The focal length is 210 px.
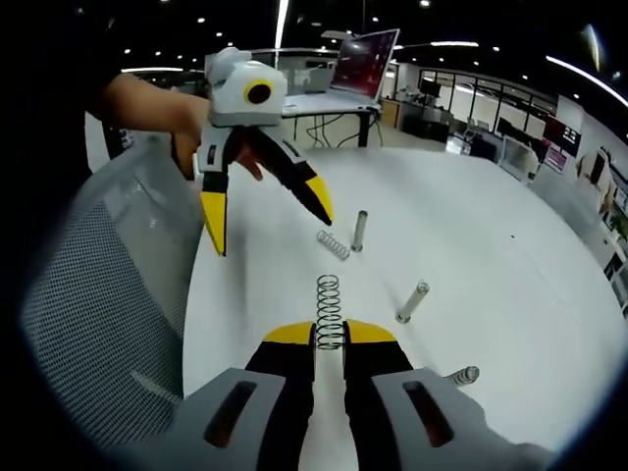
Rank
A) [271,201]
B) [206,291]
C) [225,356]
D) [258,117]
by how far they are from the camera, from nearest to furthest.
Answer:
[225,356]
[258,117]
[206,291]
[271,201]

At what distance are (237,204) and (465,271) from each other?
1.294 feet

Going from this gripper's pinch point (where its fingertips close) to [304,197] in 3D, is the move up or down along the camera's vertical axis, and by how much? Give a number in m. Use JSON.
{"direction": "up", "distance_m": 0.095}

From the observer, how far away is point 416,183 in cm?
46.2

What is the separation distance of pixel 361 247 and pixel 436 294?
119 mm

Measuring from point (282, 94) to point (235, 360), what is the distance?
25.8cm

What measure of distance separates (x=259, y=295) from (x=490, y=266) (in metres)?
0.350

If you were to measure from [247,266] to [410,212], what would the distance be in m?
0.292

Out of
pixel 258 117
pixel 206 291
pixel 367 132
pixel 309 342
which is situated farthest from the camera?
pixel 367 132

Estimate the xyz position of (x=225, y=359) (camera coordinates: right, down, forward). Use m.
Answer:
(-0.092, 0.123, 0.155)

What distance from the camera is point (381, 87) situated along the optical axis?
41.6 centimetres

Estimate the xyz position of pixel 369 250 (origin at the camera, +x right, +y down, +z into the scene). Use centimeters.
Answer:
(6.5, 2.7, 28.0)

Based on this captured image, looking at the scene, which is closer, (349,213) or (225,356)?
(225,356)

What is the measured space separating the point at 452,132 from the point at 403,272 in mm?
5932

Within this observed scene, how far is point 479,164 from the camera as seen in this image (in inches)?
28.83

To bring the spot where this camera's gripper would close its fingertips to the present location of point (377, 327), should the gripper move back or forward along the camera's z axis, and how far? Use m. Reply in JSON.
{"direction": "back", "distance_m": 0.029}

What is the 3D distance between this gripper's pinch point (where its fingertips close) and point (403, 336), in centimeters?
11.0

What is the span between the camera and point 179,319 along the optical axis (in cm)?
18.9

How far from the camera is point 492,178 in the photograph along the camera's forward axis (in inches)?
24.07

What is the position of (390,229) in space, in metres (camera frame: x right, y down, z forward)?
(0.108, -0.003, 0.320)

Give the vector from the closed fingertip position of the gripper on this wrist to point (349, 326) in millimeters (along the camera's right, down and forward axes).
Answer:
(10, -12, -26)

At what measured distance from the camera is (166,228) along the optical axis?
0.233 meters

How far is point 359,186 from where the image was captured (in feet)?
1.387

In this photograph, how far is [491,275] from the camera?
0.798 feet

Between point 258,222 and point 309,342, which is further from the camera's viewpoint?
point 258,222

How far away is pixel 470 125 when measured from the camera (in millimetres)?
3773

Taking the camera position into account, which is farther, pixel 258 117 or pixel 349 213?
pixel 349 213
